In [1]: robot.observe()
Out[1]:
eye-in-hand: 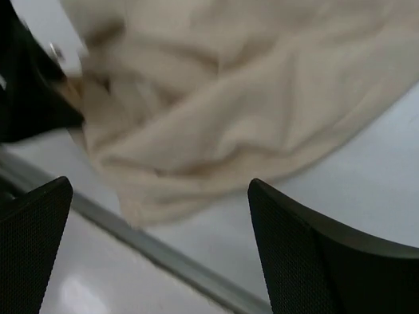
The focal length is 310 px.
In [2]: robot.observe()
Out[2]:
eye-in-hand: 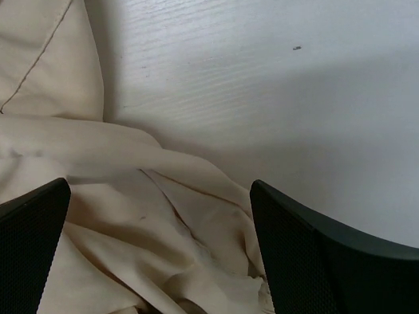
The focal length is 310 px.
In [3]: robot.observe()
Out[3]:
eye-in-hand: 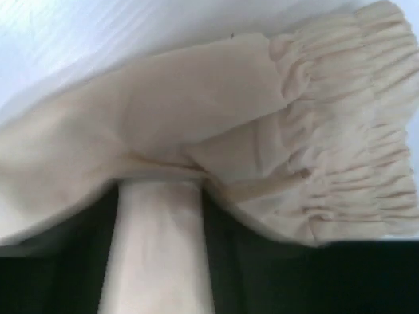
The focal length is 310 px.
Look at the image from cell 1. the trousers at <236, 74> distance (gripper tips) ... 18 cm.
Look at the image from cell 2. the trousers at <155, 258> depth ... 19 cm.
